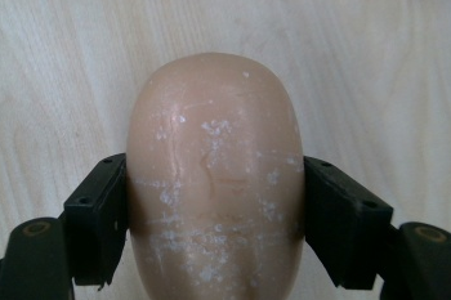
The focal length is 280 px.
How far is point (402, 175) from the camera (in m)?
0.135
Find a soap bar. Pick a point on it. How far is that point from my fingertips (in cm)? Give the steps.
Where the fingertips would meet: pixel (207, 168), depth ≈ 11.2 cm
Soap bar: pixel (217, 178), depth ≈ 7.2 cm
Forward = object depth − fingertip depth = 7.2 − 11.2 = -4.0 cm
Right of the fingertips ≈ -0.1 cm
Down from the fingertips ≈ 0.0 cm
Straight-line distance = √(forward² + right² + down²) = √((-4.0)² + (-0.1)² + 0.0²) = 4.0 cm
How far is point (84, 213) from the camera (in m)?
0.065
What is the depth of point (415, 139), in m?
0.134
